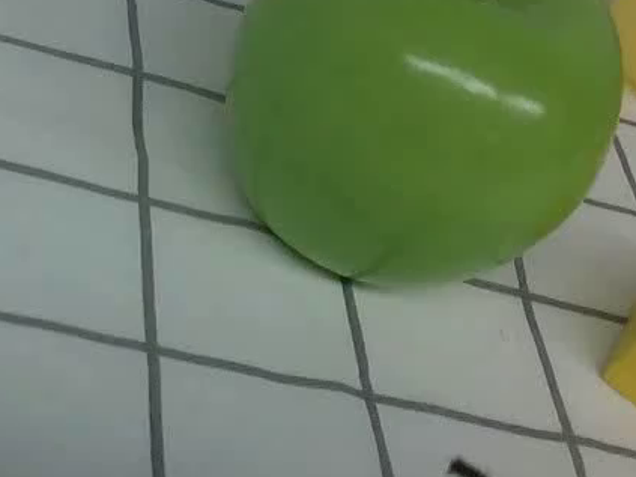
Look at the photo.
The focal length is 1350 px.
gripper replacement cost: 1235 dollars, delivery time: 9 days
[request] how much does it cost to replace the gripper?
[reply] 1235 dollars
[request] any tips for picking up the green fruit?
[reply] grip it gently around its sides, since the surface looks smooth and could slip.
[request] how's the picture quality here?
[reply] it's a bit soft and blurry, with dull lighting and a shiny highlight on the green surface.
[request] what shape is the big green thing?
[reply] roundish, like a ball
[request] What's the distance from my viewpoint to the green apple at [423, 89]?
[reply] The camera is 10.0 inches from the green apple at [423, 89].
